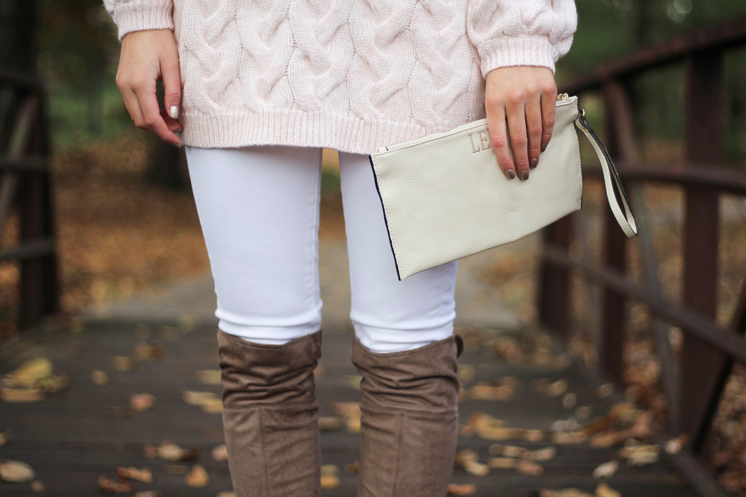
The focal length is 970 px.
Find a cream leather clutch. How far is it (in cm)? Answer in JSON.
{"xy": [477, 193], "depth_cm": 112.9}
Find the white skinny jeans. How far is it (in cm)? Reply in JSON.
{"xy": [287, 251], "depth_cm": 116.6}
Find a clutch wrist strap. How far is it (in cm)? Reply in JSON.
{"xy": [609, 179], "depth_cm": 120.3}
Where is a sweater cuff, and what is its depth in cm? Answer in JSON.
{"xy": [516, 52], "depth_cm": 108.7}
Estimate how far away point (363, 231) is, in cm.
117.1
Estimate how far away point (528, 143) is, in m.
1.13
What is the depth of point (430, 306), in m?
1.19
